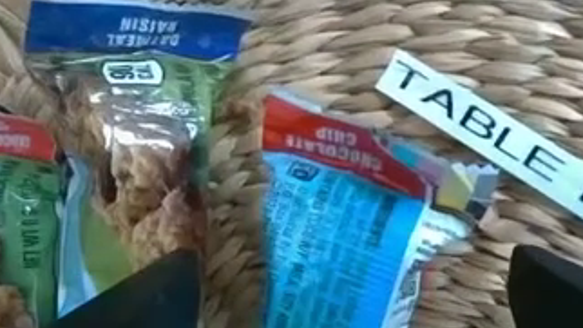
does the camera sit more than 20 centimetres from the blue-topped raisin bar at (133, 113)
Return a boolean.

false

